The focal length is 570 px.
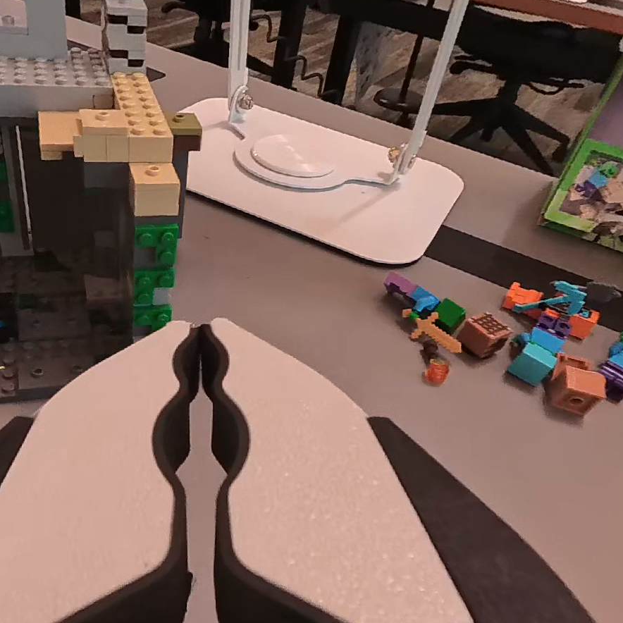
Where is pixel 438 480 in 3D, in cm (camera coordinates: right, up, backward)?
(1.8, -2.5, -8.7)

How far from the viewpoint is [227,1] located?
84.94 inches

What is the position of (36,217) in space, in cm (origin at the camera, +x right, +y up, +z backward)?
(-13.9, 4.7, -26.9)

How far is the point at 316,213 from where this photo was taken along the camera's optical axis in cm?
38.1

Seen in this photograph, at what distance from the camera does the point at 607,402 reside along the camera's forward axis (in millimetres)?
300

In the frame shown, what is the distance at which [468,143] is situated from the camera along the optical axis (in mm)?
2464

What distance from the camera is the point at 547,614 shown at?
0.069m

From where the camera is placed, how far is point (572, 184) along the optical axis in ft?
1.361

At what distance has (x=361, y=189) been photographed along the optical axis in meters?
0.421

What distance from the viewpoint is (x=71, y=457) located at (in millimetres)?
80

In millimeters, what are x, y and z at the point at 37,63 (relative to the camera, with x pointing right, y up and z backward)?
(-119, 106, -236)

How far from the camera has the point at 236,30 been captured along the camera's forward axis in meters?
0.419
